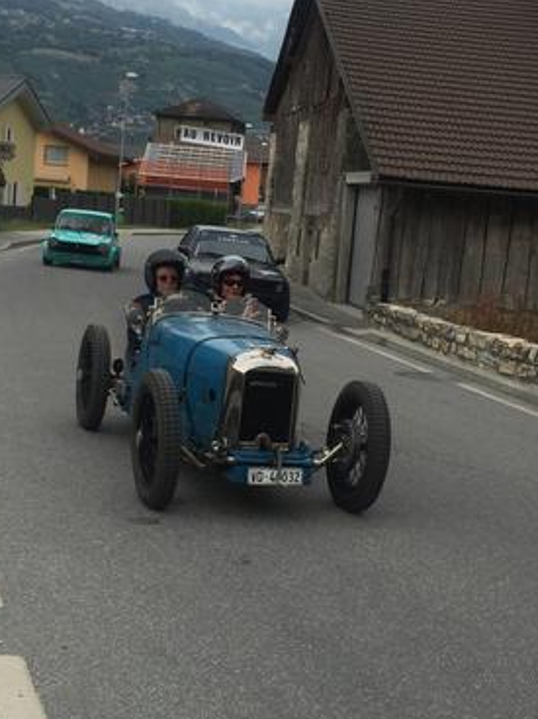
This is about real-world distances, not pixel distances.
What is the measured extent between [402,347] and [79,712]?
16235mm

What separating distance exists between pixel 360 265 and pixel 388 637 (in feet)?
77.4

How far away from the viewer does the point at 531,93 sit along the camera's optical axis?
1147 inches

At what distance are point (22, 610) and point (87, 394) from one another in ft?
14.9

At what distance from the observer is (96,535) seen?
692 cm

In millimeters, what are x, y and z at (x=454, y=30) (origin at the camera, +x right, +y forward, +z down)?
(4199, 31041, -7421)

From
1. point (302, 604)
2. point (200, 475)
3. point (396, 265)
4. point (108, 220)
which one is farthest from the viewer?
point (108, 220)

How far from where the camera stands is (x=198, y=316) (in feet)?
28.6

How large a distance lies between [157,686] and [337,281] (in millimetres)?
25453

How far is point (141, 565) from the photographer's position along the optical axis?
6448 mm

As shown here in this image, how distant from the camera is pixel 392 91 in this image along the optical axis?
2777 centimetres

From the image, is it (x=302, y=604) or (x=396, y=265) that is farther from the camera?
(x=396, y=265)

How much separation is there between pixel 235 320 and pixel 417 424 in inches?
156

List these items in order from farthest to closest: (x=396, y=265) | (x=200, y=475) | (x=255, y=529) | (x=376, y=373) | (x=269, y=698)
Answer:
(x=396, y=265) > (x=376, y=373) > (x=200, y=475) > (x=255, y=529) > (x=269, y=698)

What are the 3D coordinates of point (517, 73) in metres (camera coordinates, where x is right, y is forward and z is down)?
(5.40, 29.85, -6.21)

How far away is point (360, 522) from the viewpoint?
7.79m

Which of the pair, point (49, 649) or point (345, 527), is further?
point (345, 527)

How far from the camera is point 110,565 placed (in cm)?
638

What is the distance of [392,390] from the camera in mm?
14742

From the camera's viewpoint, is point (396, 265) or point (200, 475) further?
point (396, 265)

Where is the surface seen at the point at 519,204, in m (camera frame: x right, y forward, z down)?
(4.93, 26.92, -3.04)

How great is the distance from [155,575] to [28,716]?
195cm

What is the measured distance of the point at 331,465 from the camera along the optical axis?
8104 millimetres
